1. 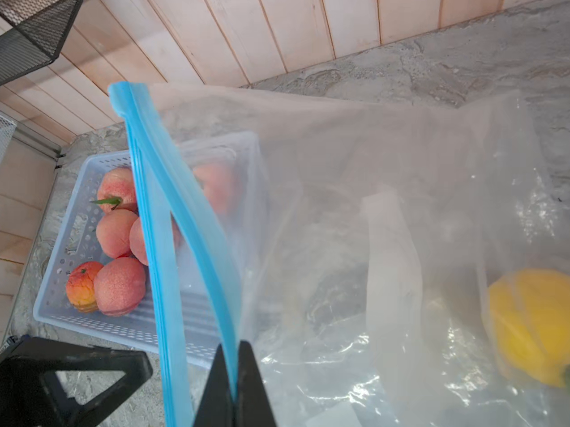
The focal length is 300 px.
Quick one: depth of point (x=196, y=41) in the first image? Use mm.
Approx. 447 millimeters.
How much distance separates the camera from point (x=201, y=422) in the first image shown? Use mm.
Approx. 66 millimeters.
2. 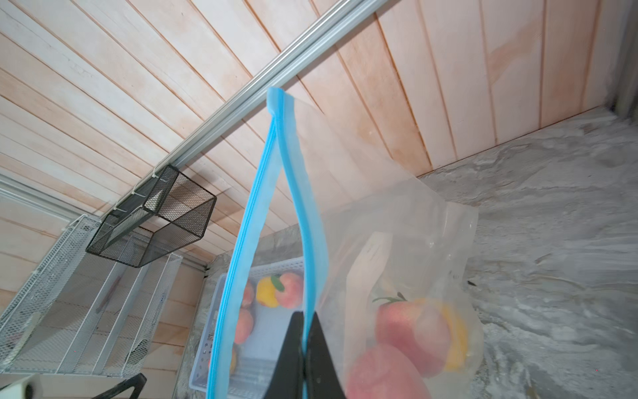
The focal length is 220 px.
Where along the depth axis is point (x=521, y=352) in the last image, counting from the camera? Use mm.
Approx. 304 millimeters.
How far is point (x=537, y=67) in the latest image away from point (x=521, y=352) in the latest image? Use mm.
Approx. 385 millimeters.
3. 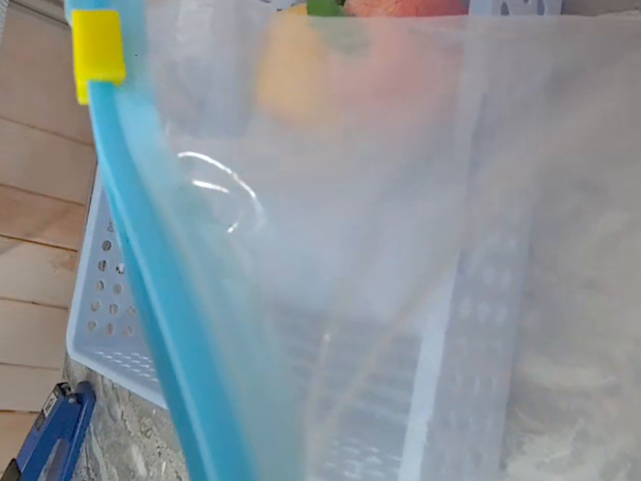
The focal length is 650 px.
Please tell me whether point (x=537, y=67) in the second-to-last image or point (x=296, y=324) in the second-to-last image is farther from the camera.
Point (x=537, y=67) in the second-to-last image.
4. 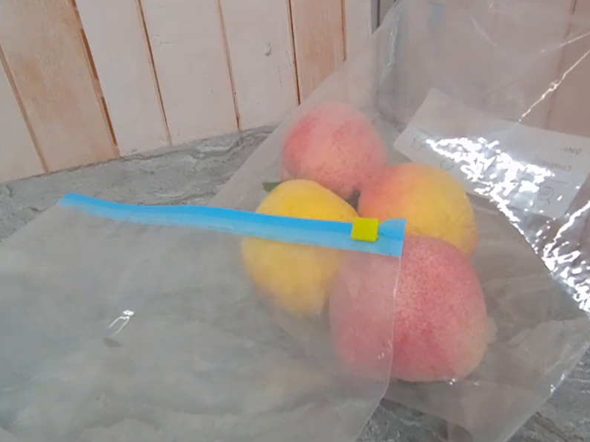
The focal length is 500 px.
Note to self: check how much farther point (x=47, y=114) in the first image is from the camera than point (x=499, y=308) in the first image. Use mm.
Approx. 280 millimeters.
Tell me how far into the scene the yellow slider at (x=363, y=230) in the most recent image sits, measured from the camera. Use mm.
Approx. 239 millimeters.
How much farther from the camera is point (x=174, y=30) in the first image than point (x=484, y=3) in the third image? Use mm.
163 millimeters.
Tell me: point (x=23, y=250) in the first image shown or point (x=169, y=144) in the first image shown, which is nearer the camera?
Point (x=169, y=144) in the first image shown.
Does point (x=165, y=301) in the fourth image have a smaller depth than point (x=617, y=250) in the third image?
No.
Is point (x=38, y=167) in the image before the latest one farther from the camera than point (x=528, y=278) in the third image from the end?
Yes.
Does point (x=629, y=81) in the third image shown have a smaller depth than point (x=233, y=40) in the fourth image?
Yes.
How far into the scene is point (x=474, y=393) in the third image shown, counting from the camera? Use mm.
Approx. 291 millimeters.
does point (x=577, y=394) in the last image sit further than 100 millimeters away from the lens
Yes.
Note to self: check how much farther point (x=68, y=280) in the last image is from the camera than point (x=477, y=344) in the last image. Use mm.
Approx. 163 millimeters.
